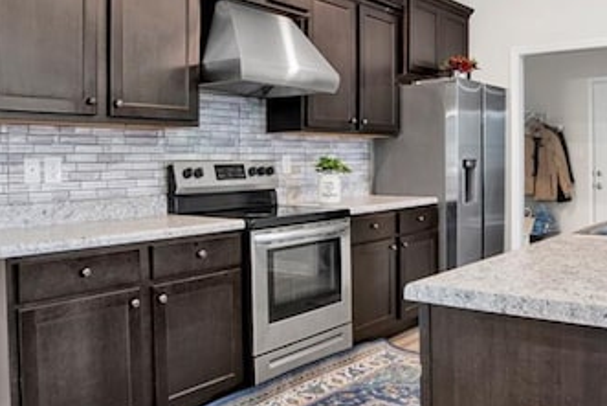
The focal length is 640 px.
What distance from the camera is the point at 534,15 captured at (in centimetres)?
473

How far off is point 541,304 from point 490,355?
196 millimetres

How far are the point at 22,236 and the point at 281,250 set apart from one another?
3.72 feet

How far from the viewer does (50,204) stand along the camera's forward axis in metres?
2.87

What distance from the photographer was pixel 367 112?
166 inches

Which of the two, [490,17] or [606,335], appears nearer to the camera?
[606,335]

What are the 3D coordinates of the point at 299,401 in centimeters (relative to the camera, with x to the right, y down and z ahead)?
(-1, 89, 295)

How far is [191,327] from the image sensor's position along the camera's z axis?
9.03 feet

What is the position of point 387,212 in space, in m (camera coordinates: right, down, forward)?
(0.52, 0.05, 3.84)

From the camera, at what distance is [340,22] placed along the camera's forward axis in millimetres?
4004

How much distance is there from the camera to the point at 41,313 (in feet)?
7.53

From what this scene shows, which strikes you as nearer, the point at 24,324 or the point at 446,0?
the point at 24,324

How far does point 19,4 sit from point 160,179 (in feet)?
3.57

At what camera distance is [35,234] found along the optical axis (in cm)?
249

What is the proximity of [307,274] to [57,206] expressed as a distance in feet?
3.93

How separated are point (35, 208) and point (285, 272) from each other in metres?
1.13

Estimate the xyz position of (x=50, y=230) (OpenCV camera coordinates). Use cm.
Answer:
(-96, 10, 261)

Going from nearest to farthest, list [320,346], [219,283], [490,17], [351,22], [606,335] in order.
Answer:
[606,335] < [219,283] < [320,346] < [351,22] < [490,17]

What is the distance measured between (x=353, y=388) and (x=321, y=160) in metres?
1.40

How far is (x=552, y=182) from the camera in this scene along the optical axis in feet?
22.0

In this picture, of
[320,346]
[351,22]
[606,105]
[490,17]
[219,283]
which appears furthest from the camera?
[606,105]

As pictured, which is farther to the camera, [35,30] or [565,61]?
[565,61]

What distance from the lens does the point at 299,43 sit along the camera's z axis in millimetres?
3441
